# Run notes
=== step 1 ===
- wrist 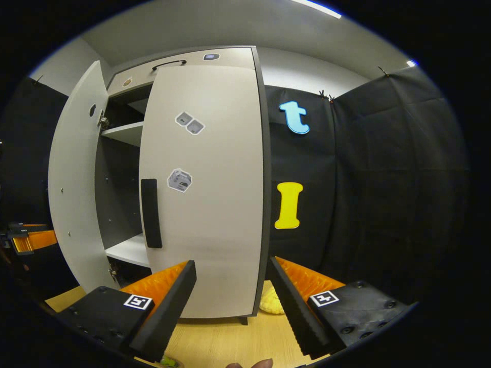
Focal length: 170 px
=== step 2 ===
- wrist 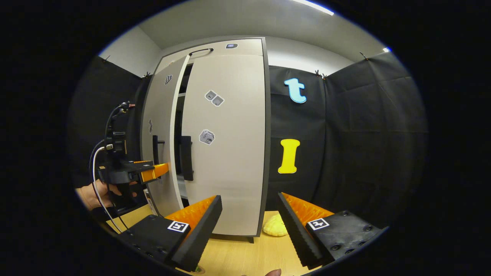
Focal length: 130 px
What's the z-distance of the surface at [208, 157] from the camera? Around 33.6 centimetres
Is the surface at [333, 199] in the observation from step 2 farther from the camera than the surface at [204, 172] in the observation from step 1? Yes
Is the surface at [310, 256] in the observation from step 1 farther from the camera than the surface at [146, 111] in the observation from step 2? Yes
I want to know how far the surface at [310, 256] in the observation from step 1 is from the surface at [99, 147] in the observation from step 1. Around 132.9 centimetres
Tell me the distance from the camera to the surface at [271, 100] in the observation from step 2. Around 92.9 centimetres
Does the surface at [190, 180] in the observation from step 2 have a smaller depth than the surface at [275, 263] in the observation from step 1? No
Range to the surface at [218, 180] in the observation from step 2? Around 34.1 centimetres
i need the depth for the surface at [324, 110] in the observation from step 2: Around 94.4 centimetres
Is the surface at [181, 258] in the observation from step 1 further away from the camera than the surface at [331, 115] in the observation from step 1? No
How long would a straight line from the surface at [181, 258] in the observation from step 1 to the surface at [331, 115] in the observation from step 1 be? Around 132.7 centimetres
